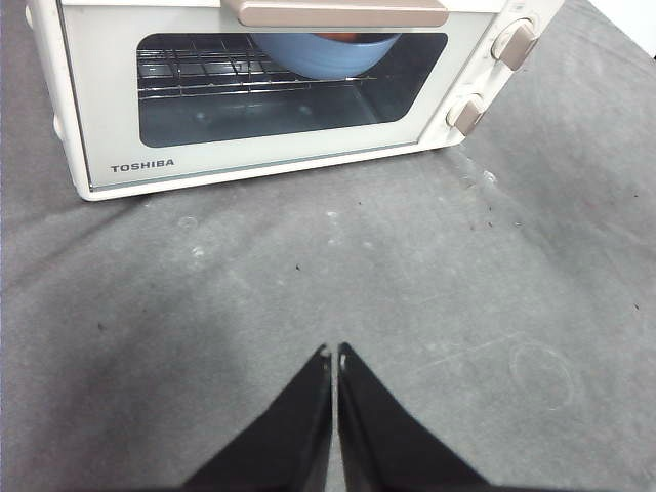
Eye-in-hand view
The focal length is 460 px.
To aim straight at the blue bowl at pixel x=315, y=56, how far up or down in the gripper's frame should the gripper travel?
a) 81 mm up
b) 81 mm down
a

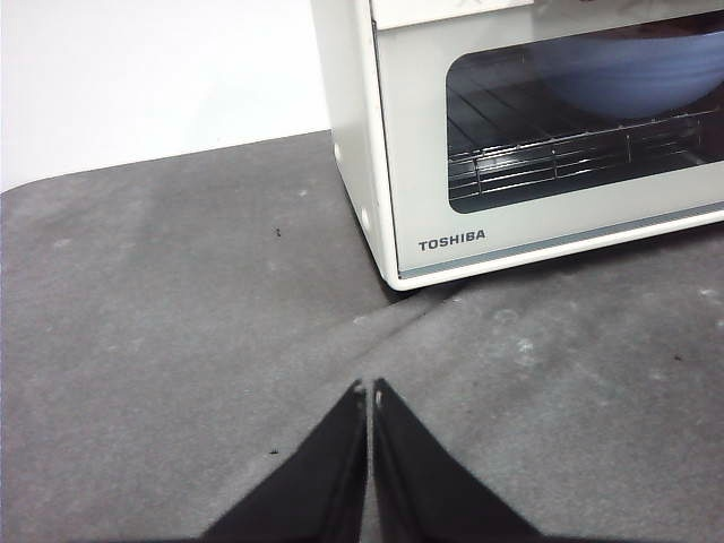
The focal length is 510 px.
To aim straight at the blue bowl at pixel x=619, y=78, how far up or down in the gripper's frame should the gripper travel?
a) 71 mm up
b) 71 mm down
a

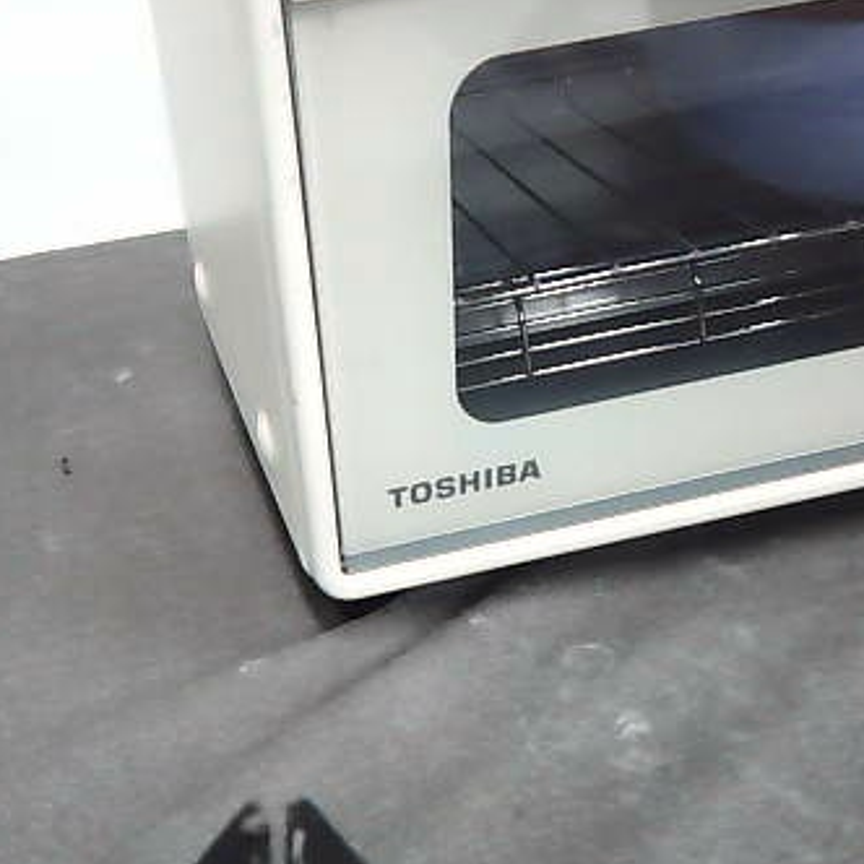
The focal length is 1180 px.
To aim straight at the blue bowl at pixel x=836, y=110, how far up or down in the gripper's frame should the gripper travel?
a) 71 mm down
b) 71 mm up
b

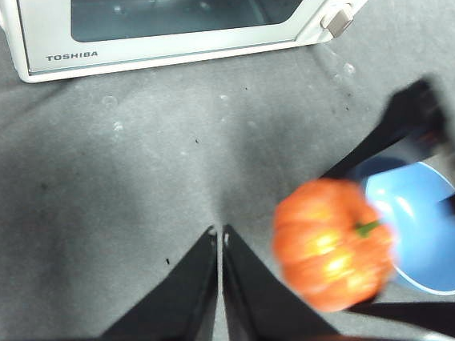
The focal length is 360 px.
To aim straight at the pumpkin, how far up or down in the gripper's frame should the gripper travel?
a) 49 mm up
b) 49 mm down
b

